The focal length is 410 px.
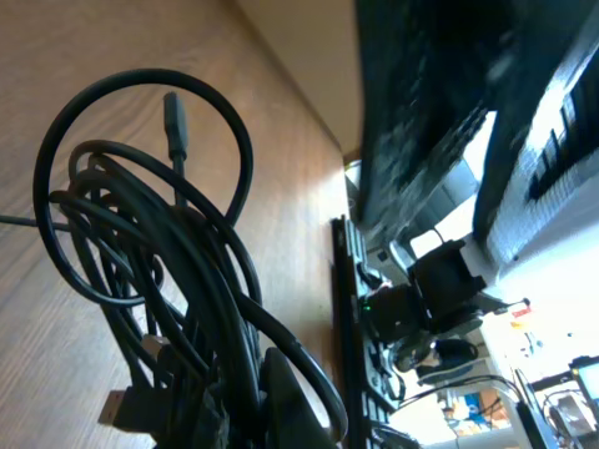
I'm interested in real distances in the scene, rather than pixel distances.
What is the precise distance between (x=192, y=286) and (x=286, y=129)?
1.962ft

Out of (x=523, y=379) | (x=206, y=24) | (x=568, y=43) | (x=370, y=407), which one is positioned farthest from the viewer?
(x=523, y=379)

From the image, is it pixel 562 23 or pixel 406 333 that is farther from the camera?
pixel 406 333

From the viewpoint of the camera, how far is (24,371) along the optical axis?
17.3 cm

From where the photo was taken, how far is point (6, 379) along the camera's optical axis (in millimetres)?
165

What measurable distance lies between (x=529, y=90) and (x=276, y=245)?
369 mm

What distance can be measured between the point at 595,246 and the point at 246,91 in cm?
45.0

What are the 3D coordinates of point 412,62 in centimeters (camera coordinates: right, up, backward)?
(3.1, 4.5, -11.7)

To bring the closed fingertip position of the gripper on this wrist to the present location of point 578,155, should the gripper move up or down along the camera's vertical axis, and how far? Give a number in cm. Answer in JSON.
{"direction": "up", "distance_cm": 5.1}

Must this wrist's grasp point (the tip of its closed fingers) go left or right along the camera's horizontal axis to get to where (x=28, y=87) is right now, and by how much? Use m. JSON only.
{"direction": "left", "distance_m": 0.166}

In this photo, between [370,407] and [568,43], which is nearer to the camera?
[568,43]

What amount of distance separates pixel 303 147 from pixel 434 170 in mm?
572

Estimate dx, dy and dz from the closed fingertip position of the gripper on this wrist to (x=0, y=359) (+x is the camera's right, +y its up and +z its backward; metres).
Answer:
(-0.123, -0.026, -0.072)

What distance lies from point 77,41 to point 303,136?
456 millimetres

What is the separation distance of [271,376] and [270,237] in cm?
36.6

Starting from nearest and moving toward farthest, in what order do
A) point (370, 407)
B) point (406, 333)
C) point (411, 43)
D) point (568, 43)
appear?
point (568, 43)
point (411, 43)
point (370, 407)
point (406, 333)

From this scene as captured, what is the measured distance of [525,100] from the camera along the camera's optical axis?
0.089 m

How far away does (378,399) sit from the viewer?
1.417 feet

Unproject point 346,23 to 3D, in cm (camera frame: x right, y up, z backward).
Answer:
(8.7, 38.6, -78.5)

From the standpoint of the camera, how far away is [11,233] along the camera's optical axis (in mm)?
195

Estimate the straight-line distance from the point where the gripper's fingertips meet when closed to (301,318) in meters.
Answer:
0.332

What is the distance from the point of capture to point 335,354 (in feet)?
1.468

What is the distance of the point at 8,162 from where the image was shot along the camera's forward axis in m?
0.211

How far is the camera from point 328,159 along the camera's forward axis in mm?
805

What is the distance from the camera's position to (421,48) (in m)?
0.119

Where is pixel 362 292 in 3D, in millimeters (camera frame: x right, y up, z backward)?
(78, -86, -523)

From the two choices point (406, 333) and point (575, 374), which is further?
point (575, 374)
